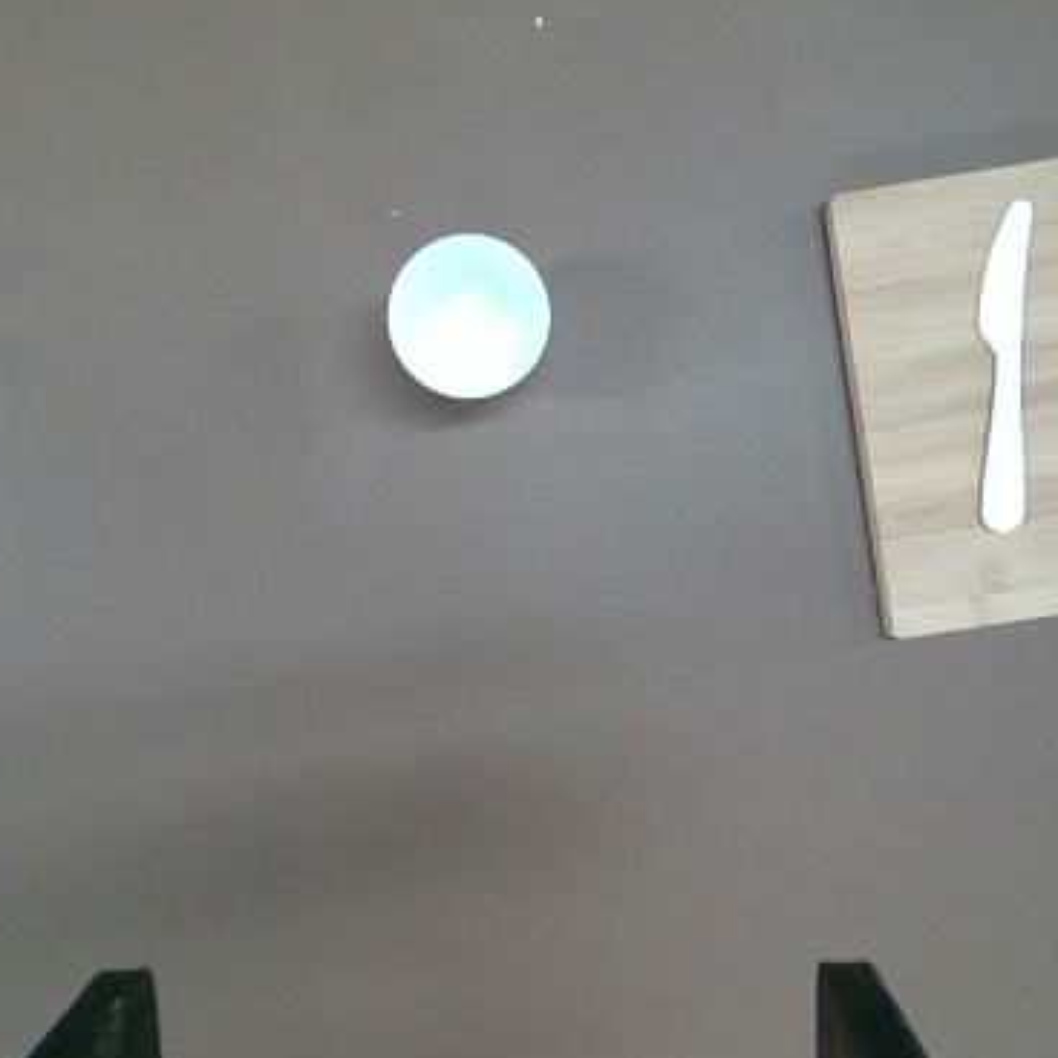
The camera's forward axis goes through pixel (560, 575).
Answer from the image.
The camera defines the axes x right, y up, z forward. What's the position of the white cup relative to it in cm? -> (-4.5, 13.1, 53.9)
